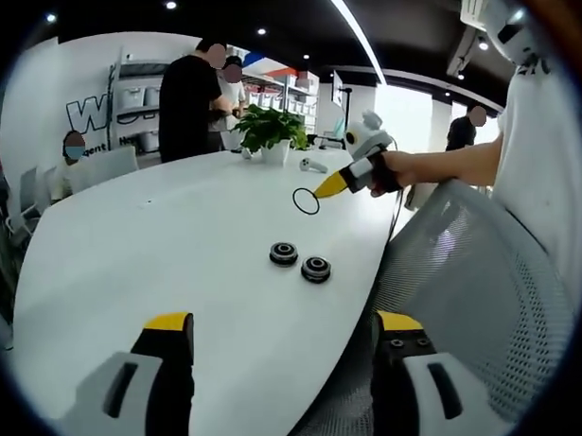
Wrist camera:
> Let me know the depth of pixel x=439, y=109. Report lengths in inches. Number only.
147.3
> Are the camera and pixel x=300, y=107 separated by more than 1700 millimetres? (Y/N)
Y
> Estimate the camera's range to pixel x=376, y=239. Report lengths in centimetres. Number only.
38.7
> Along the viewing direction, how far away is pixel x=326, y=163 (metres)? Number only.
1.118
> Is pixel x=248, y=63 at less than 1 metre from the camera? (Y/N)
N
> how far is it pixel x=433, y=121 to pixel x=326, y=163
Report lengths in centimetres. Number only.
525.3
